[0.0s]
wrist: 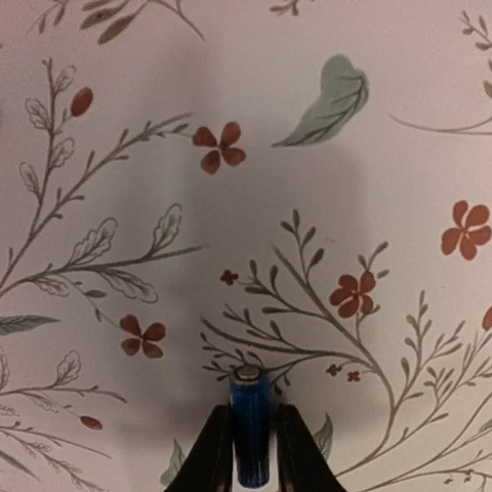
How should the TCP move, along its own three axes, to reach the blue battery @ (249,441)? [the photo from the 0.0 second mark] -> 0.002 m to the left, then 0.001 m down, then 0.006 m back
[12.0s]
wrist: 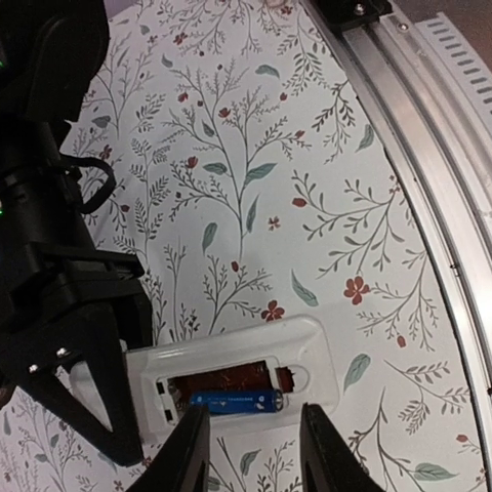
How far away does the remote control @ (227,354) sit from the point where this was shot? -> 0.144 m
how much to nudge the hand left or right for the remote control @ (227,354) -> 0.012 m to the left
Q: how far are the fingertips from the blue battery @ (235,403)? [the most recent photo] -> 0.048 m
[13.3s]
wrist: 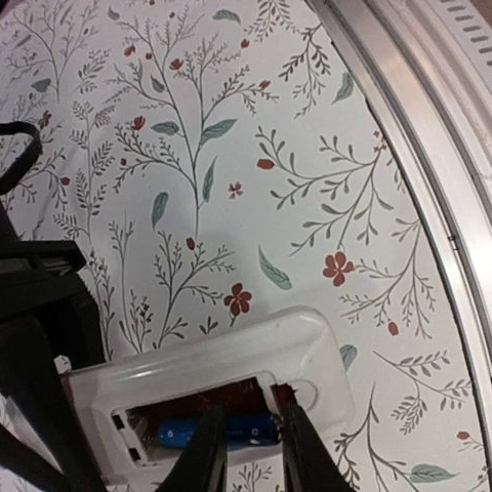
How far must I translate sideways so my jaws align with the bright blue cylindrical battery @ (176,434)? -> 0.026 m to the left
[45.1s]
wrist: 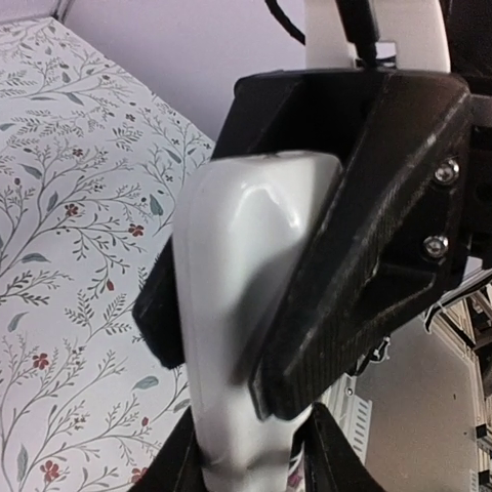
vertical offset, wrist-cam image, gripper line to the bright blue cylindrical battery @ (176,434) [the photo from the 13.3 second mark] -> 0.014 m down
